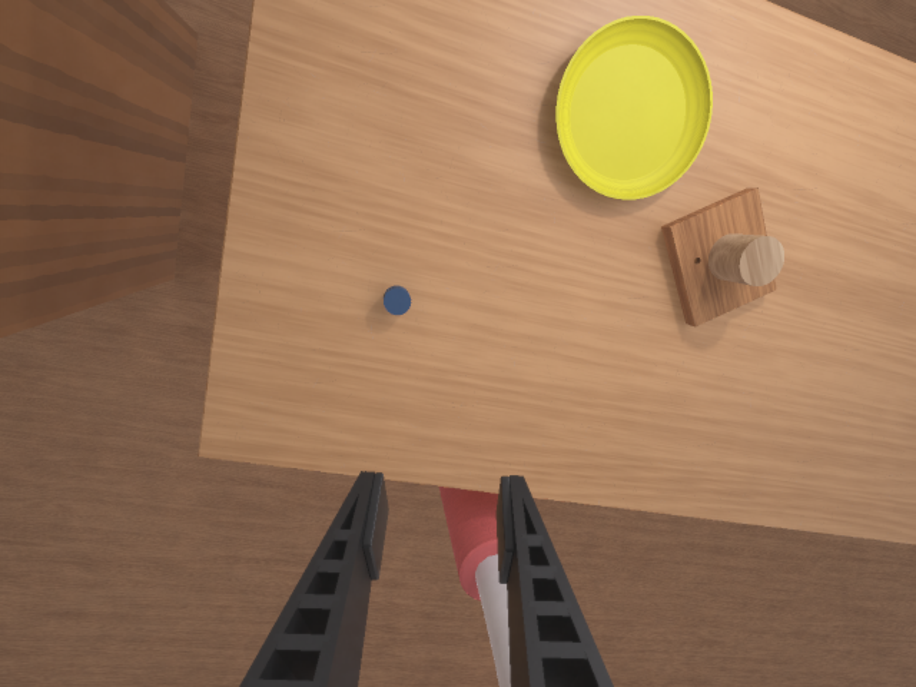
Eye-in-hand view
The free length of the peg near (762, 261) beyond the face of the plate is 4.5 centimeters.
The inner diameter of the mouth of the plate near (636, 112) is 15.3 centimeters.
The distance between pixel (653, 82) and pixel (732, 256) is 18.6 centimeters.
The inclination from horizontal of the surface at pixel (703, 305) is 0°.
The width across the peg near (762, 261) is 4.9 centimeters.
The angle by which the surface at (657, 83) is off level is 0°.
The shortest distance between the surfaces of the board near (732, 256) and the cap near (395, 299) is 27.5 centimeters.
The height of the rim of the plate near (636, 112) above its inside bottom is 1.4 centimeters.
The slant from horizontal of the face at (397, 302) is 0°.
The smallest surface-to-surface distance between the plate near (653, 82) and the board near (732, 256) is 3.8 centimeters.
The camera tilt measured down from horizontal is 72°.
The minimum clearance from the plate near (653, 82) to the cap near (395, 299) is 19.6 centimeters.
